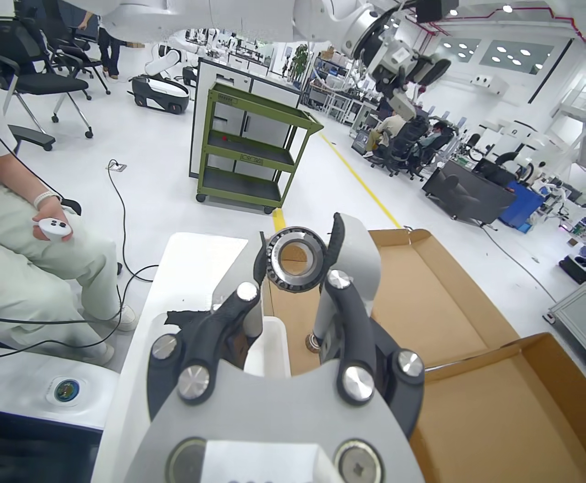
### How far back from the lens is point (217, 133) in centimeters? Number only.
152

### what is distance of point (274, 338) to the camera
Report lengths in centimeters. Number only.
36

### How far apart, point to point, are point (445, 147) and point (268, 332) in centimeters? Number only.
406

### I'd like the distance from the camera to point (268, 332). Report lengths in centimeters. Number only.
37

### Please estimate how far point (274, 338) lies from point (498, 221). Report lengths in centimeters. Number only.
439

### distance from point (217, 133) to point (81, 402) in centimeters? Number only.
151

